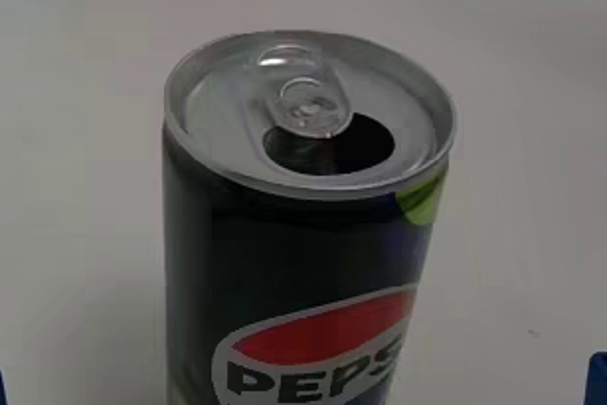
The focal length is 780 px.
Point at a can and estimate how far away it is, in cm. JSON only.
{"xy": [309, 279], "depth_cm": 13.0}
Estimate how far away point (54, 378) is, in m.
0.207
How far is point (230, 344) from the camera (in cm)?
14.3
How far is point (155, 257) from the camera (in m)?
0.247
